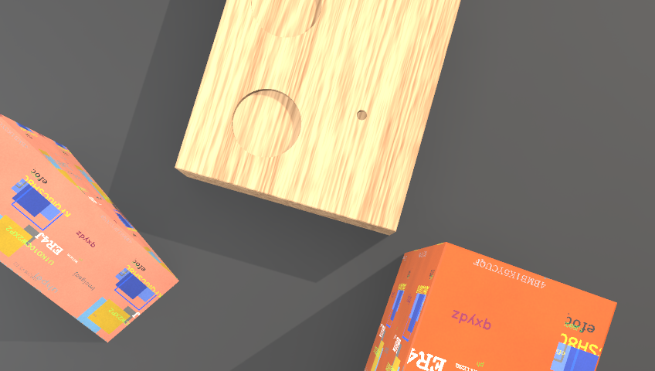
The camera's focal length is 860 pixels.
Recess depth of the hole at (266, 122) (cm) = 0.5
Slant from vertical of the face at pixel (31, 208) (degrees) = 43
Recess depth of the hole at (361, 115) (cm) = 0.5
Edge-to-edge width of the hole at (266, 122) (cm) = 3.9
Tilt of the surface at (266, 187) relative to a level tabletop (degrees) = 0
